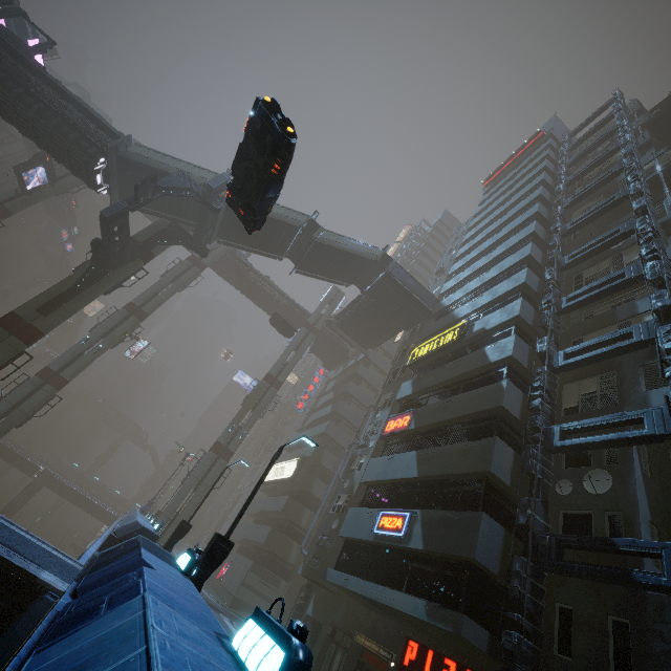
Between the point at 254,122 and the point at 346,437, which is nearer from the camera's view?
the point at 254,122

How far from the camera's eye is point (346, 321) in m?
37.1

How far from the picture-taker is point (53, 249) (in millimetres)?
60688

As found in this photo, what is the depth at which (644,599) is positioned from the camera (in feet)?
30.0

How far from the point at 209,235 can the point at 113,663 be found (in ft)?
97.1

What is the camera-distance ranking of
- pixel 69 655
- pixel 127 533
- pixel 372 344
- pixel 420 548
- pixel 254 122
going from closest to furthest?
pixel 69 655 < pixel 254 122 < pixel 420 548 < pixel 127 533 < pixel 372 344

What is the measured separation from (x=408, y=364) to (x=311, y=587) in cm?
1615

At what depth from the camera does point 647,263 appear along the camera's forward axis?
45.6 feet

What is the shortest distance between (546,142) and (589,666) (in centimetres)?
4140

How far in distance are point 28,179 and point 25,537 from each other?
34.6m

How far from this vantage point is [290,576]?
30766mm

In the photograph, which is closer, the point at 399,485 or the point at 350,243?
the point at 399,485

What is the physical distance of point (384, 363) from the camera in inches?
1796

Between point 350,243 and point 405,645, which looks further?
point 350,243

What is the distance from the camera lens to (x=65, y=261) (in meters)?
62.3

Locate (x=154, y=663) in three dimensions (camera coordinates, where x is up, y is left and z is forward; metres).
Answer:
(-1.99, 1.10, 2.04)

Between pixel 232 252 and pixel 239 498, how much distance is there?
1783 inches

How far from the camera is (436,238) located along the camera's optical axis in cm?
6456

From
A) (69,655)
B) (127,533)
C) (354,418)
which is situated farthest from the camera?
(354,418)

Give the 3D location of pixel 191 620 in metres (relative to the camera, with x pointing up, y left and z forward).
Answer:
(-3.11, 1.57, 3.66)

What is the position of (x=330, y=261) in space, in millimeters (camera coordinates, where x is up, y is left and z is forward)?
(6561, 419, 29781)

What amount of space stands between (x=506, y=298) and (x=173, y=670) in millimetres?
22164

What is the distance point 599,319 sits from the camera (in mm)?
17094
